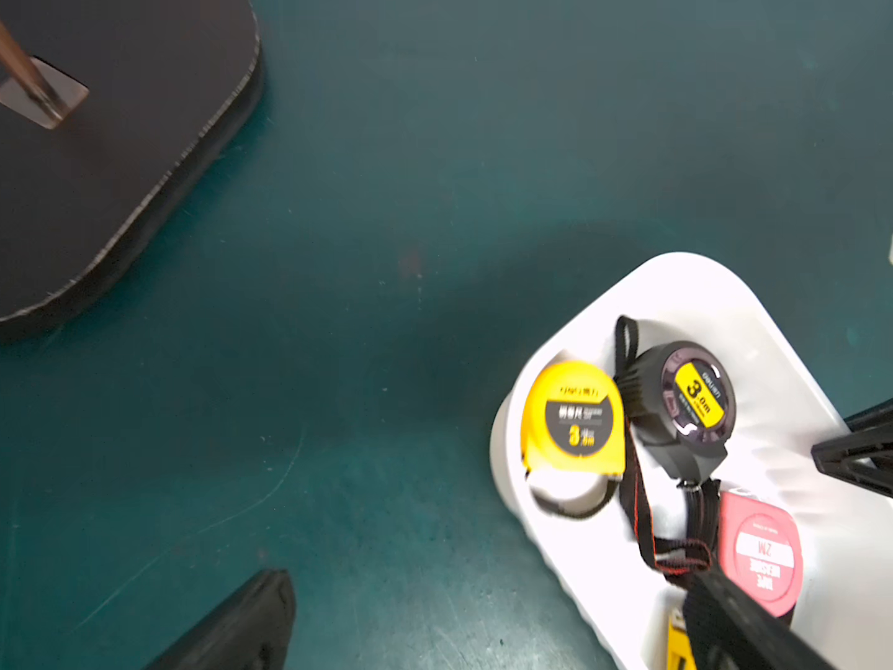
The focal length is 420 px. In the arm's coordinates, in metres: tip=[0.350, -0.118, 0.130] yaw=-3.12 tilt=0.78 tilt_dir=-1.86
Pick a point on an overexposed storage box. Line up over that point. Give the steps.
Overexposed storage box: pixel (701, 264)
Where the gripper would land: (421, 537)
Offset right in the image ≈ 0.120 m
Offset up in the image ≈ 0.118 m
Image right, in the arm's axes = (cos(yaw), sin(yaw)) = (cos(-3.12), sin(-3.12)) = (-1.000, -0.022)
Image up, in the arm's axes = (-sin(yaw), cos(yaw)) = (0.022, -1.000)
Move = offset right × image right + offset up × image up = 0.120 × (-1.000, -0.022) + 0.118 × (0.022, -1.000) = (-0.117, -0.121) m
Goal = tip + move = (0.350, -0.118) + (-0.117, -0.121) = (0.233, -0.239) m
Distance to move = √((-0.117)² + (-0.121)²) = 0.168 m
Lined up to begin with (within 0.02 m)? 0.168 ≥ 0.02, so no
